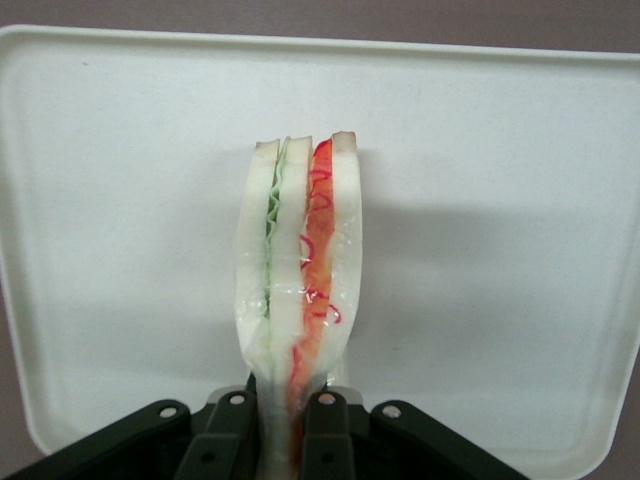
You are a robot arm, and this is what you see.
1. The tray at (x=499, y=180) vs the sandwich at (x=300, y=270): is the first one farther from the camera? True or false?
true
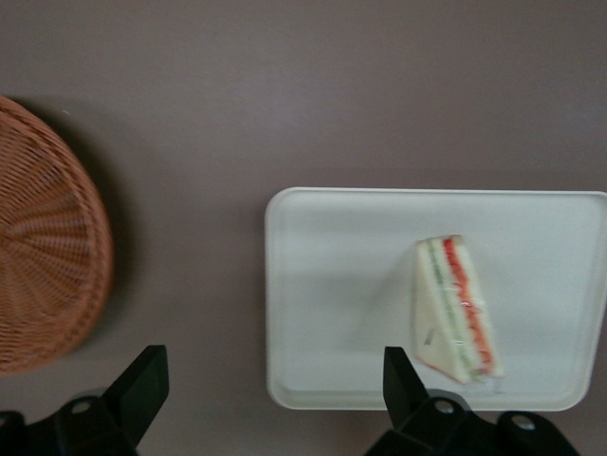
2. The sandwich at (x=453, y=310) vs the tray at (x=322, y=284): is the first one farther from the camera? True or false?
false
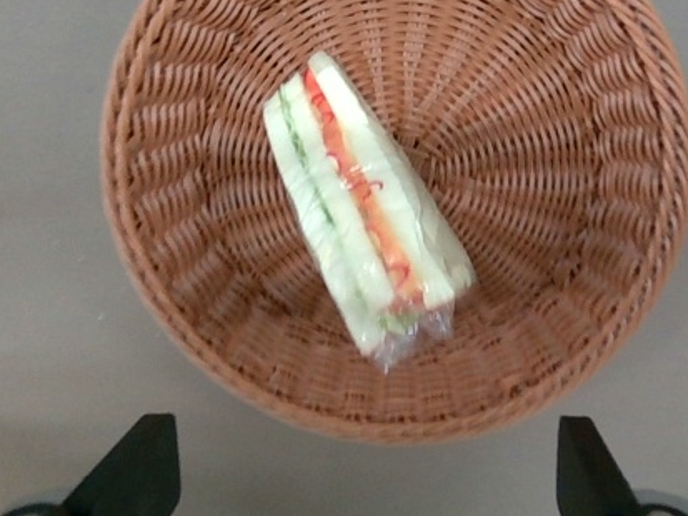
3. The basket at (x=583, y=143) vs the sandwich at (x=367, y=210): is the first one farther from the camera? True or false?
true
